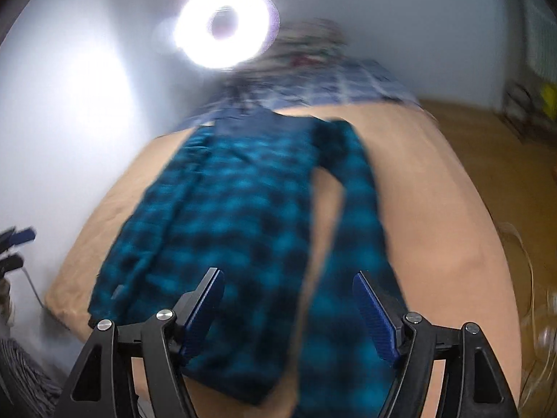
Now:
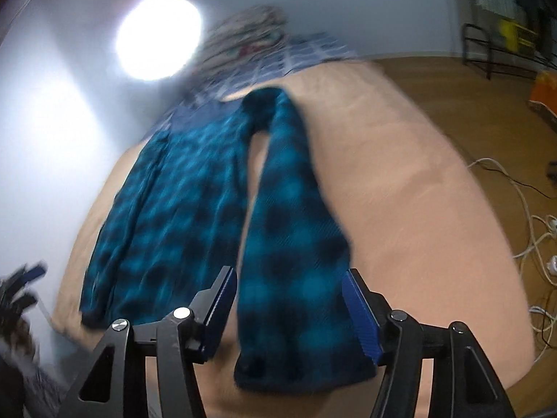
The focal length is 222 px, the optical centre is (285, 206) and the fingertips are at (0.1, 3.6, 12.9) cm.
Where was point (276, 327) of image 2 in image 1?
[337, 387]
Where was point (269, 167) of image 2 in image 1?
[341, 221]
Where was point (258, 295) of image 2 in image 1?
[323, 357]
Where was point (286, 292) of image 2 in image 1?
[347, 355]
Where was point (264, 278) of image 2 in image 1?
[331, 343]
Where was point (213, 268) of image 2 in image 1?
[272, 316]
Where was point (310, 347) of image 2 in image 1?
[364, 406]
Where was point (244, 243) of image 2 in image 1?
[310, 301]
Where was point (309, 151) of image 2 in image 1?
[379, 211]
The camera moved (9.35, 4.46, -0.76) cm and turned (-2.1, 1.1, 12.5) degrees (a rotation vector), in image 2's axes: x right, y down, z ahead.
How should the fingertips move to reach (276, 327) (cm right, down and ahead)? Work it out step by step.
In image 1: (337, 387)
Lens distortion: too large to triangulate
Depth ≈ 17.7 cm
Right of the camera ≈ -0.8 cm
Down from the camera ≈ 10.8 cm
From the fingertips = (right, down, depth) - fingertips = (-0.8, 10.8, 17.7) - (0.1, 3.6, 12.9) = (-0.9, 7.2, 4.8) cm
Would the fingertips close on that exact spot? no
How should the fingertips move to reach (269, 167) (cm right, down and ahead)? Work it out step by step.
In image 1: (341, 221)
Lens distortion: small
Corrected for the turn = (341, 221) rotated by (2.1, -1.1, -12.5) degrees = (338, 201)
Shift in x = 338 - 269 = 69 px
Pixels from centre = 338 - 285 = 53 px
Depth = (focal length · move right - pixels from centre · move ahead) / shift = (222 · 9.35 - 53 · (-0.76)) / 69 = (2075.7 - (-40.28)) / 69 = 2115.98 / 69 = 30.7 cm
Right of the camera = (x - centre x) · depth / focal length = (269 - 285) · 30.7 / 222 = -2.2 cm
Down from the camera = (y - centre y) · depth / focal length = (167 - 206) · 30.7 / 222 = -5.4 cm
From the fingertips = (right, down, depth) - fingertips = (-2.2, -5.4, 30.7) - (0.1, 3.6, 12.9) = (-2.3, -9.0, 17.8) cm
Would the fingertips close on that exact spot? no
